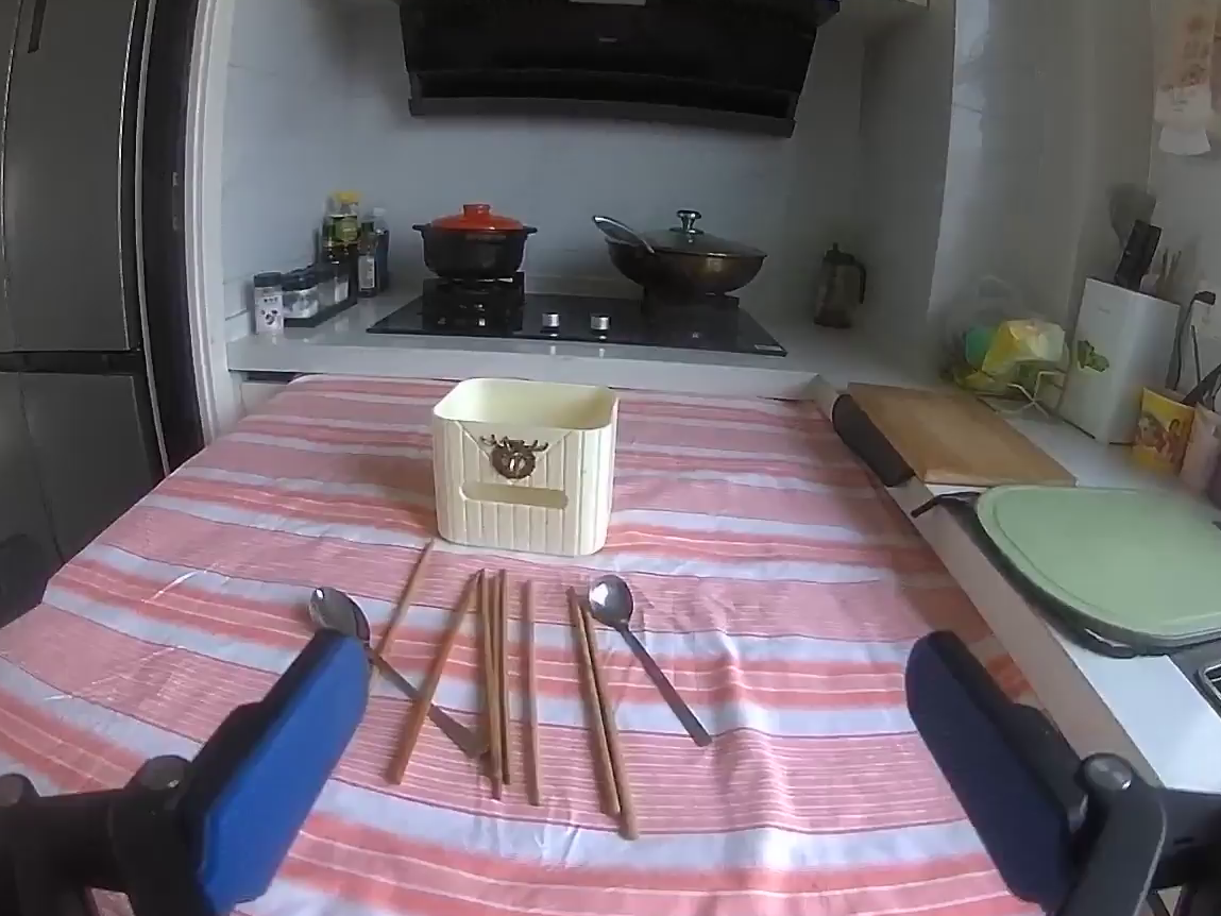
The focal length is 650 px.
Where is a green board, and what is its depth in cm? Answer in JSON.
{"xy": [1145, 565], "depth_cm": 46.5}
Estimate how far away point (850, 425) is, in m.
0.850
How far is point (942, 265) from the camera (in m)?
1.042
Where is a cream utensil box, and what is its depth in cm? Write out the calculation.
Location: (525, 455)
Edge pixels: (433, 458), (613, 473)
Span in pixels = sqrt((613 - 433)^2 + (473 - 458)^2) = 181 px
Actual span ≈ 15.8 cm
Depth = focal length * actual span / span in pixels = 650 * 15.8 / 181 = 56.7 cm
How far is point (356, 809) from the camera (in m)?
0.299
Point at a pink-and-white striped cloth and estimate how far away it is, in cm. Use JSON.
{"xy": [802, 905], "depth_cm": 26.4}
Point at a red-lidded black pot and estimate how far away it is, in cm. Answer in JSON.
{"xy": [477, 243], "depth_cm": 116.5}
